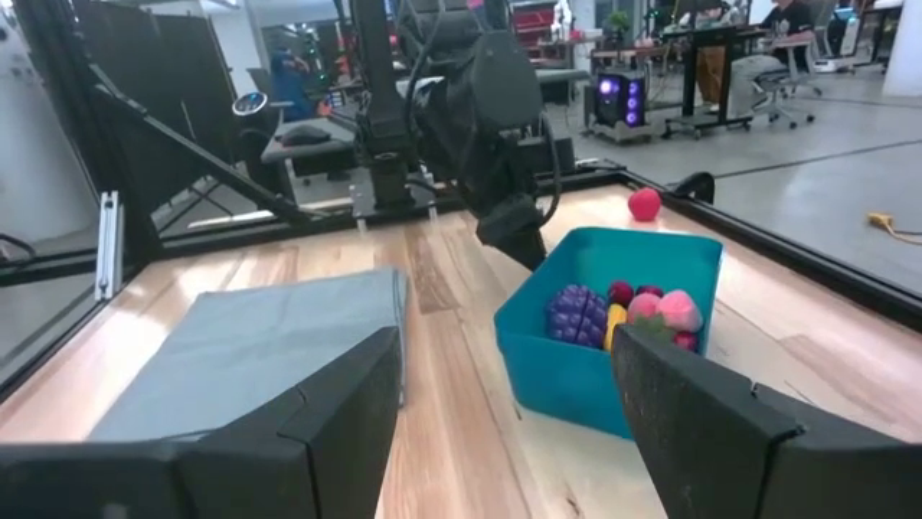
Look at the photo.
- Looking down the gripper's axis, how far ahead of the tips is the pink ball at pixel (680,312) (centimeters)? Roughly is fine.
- 21 centimeters
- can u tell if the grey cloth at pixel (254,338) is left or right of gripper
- left
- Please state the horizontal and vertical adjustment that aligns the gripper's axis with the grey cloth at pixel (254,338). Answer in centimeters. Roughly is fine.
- left by 21 centimeters; down by 17 centimeters
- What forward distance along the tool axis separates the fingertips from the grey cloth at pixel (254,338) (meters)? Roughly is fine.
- 0.29 meters
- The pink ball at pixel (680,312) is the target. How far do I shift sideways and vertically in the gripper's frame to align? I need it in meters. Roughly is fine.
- right by 0.15 meters; down by 0.10 meters
